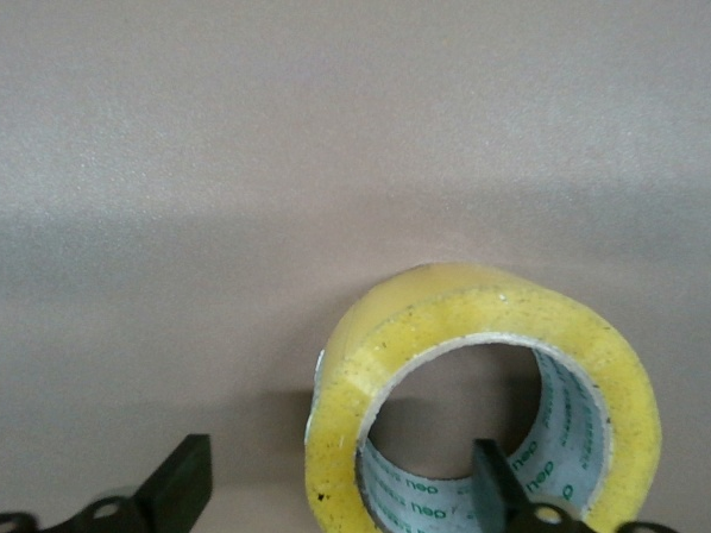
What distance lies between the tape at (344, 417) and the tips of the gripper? About 0.049 meters from the tape at (344, 417).
